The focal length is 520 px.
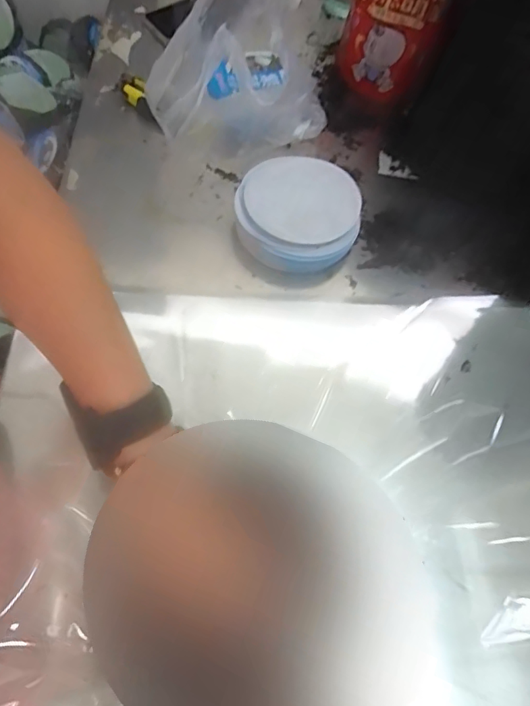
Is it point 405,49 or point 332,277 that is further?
point 405,49

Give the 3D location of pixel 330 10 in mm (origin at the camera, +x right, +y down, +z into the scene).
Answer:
(89, -504, 783)

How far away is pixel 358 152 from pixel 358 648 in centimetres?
54.4

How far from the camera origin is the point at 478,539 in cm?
47.2

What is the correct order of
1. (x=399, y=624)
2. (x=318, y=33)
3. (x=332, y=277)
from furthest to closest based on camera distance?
(x=318, y=33)
(x=332, y=277)
(x=399, y=624)

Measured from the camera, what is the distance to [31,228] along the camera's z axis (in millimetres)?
267

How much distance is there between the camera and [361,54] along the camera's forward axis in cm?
66.1

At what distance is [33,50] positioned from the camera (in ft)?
4.50

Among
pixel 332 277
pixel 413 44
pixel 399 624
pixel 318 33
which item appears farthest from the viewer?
pixel 318 33

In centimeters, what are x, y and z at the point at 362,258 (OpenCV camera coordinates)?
(9.9, -10.3, 58.0)

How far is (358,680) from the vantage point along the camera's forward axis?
1.427 ft

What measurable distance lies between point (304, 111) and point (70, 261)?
1.432 ft

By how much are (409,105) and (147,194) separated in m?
0.34

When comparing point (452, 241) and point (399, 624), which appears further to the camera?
point (452, 241)

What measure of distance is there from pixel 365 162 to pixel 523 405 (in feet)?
1.11

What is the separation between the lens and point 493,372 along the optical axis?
518mm

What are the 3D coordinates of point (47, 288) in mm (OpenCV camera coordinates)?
(-123, -36, 279)

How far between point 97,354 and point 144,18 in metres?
0.64

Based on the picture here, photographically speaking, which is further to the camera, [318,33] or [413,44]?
[318,33]

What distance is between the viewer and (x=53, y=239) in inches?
10.84

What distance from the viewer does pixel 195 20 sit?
0.52 m

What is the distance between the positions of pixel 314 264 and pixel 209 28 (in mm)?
325

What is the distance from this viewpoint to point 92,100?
2.099 ft
